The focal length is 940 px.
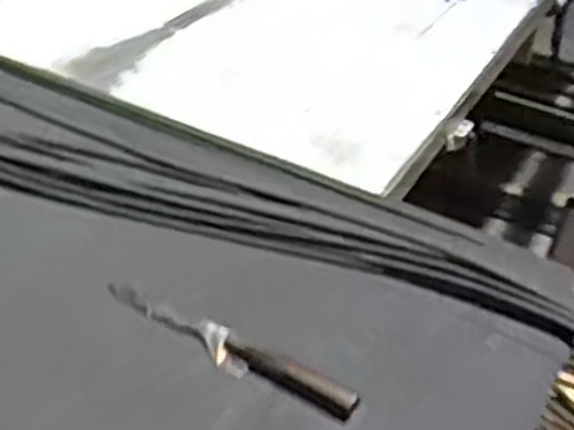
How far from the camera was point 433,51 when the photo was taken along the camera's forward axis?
1.50m

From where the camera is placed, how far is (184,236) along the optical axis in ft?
2.89

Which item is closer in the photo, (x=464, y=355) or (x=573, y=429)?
(x=464, y=355)

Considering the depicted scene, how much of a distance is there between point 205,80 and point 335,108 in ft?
0.64

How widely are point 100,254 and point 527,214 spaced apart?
1.95 m

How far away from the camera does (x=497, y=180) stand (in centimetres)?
265.1

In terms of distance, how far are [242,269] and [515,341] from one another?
0.24 m

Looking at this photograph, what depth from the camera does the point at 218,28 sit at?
1463mm

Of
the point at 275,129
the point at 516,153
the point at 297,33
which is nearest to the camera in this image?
the point at 275,129

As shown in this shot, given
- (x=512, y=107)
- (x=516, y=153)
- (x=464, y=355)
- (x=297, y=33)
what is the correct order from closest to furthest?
(x=464, y=355) → (x=297, y=33) → (x=512, y=107) → (x=516, y=153)

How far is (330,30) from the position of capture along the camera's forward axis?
59.54 inches

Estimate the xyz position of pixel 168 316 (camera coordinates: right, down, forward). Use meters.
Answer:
(-0.102, 0.088, 0.804)

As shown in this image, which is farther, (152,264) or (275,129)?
(275,129)

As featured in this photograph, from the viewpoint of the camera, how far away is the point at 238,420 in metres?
0.71

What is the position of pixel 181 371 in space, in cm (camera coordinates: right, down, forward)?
(-8.4, 12.5, 74.7)

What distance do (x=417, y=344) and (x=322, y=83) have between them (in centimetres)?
66.7

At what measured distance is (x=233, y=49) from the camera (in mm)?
1417

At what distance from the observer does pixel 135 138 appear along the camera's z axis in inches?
41.83

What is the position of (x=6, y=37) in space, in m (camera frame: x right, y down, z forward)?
(-0.411, -0.260, 1.336)

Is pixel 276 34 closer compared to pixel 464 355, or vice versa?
pixel 464 355

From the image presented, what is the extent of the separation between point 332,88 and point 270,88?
94mm

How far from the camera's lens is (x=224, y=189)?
3.200ft

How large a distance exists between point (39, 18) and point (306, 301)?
2.564 feet
